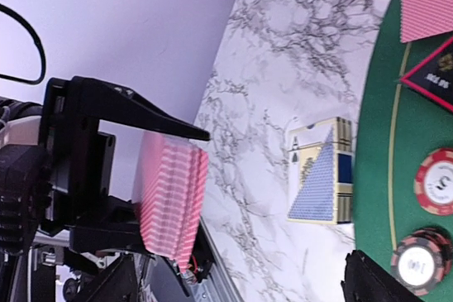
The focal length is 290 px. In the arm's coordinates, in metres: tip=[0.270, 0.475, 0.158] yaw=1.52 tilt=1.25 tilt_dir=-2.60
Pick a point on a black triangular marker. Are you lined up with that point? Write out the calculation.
Black triangular marker: at (439, 78)
Going straight down, the gripper lands at: (410, 247)
Error right in the picture ≈ 0.049 m
Error up in the picture ≈ 0.104 m
Picture right, in the arm's axes = (cos(yaw), sin(yaw)) = (cos(1.52), sin(1.52)) = (0.051, 0.999)
Picture up, in the arm's axes = (-sin(yaw), cos(yaw)) = (-0.999, 0.051)
Move = error right × picture right + error up × picture up = 0.049 × (0.051, 0.999) + 0.104 × (-0.999, 0.051) = (-0.101, 0.054) m
New position = tip + move = (0.270, 0.475) + (-0.101, 0.054) = (0.169, 0.529) m
Distance to move = √((-0.101)² + 0.054²) = 0.115 m
Lined up (within 0.02 m)? 0.115 ≥ 0.02, so no
